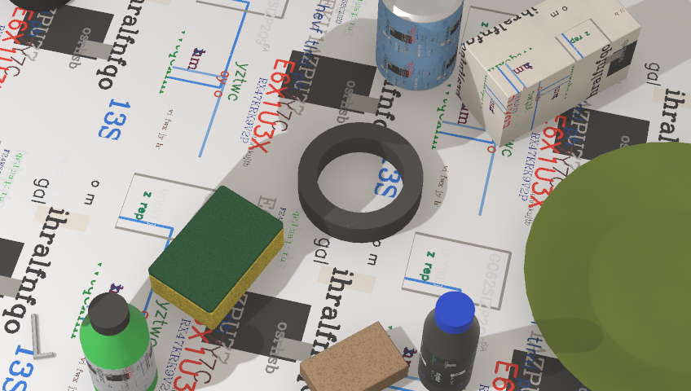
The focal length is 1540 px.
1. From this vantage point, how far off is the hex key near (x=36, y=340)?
~1.27 metres
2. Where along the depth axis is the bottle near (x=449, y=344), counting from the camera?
~1.18 metres
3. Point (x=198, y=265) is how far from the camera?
~1.27 metres
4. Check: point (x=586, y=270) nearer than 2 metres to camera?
yep
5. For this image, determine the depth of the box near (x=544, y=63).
~1.32 metres
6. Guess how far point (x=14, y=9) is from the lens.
~1.44 metres
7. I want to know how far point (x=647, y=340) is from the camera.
~1.27 metres
